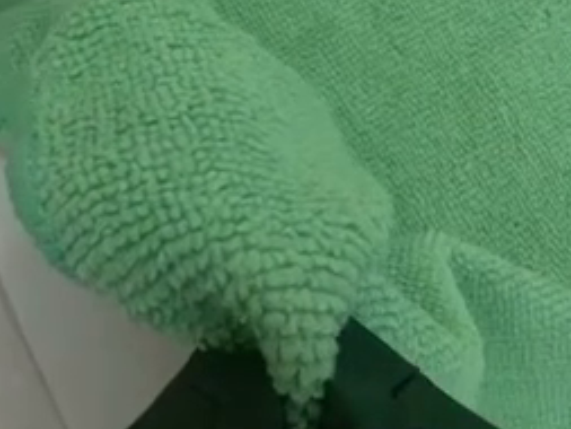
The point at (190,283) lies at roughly 10.0cm from the camera.
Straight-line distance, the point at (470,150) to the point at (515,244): 2.6cm.
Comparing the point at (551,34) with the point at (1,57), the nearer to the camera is the point at (1,57).
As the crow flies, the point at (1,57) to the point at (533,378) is 14.9cm.
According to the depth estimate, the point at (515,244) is 19.2cm from the camera.
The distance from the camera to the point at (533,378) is 18.4cm.
